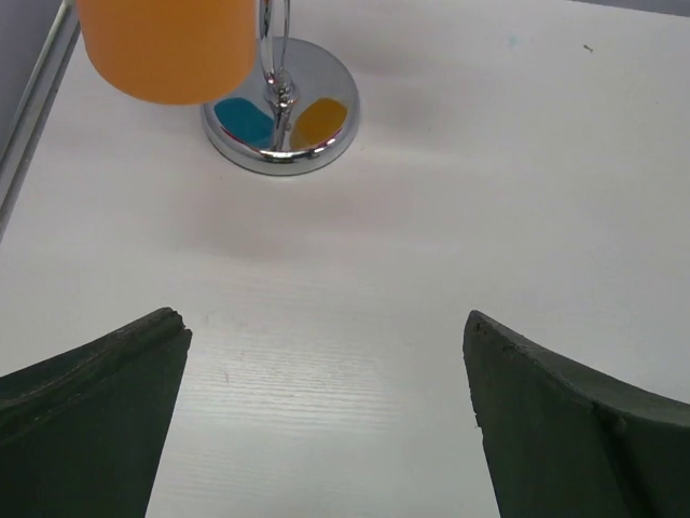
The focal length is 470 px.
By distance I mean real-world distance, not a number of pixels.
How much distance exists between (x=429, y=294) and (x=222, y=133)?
0.23m

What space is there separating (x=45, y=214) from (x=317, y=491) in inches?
12.61

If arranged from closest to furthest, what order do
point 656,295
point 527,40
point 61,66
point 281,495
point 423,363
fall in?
point 281,495 < point 423,363 < point 656,295 < point 61,66 < point 527,40

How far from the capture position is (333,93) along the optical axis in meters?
0.45

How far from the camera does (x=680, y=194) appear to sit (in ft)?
1.52

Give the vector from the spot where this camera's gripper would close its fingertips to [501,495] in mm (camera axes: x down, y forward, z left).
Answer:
(39, -37, -45)

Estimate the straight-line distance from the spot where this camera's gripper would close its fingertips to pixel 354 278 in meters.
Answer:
0.25

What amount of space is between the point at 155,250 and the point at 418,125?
27.5cm

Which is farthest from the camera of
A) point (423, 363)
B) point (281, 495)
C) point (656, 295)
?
point (656, 295)

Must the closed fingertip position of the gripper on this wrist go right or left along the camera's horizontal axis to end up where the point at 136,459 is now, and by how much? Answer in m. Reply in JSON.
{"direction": "left", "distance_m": 0.043}

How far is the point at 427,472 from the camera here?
345 mm

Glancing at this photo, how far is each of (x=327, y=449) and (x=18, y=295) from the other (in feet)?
0.90

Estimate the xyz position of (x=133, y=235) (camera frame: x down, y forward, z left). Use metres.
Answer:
(-0.020, 0.395, 0.181)

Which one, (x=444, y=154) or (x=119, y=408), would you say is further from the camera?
(x=444, y=154)

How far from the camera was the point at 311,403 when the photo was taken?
35.6 cm

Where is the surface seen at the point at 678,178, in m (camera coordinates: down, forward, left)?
(-0.080, 0.471, -0.334)

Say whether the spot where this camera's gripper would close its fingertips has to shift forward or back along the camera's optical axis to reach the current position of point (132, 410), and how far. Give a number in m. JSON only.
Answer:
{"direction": "back", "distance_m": 0.040}

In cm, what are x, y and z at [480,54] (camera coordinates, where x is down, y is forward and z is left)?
(-22.2, 51.0, -14.7)

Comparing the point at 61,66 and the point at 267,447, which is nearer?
the point at 267,447

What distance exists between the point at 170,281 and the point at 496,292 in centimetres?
27.5

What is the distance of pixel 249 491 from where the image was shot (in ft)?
1.08

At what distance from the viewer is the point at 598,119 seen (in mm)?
491

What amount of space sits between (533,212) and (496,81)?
0.511 feet

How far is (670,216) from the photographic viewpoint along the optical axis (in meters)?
0.45

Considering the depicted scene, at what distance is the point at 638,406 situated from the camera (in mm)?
75

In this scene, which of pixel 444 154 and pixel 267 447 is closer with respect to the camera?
pixel 267 447

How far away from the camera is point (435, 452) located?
351 millimetres
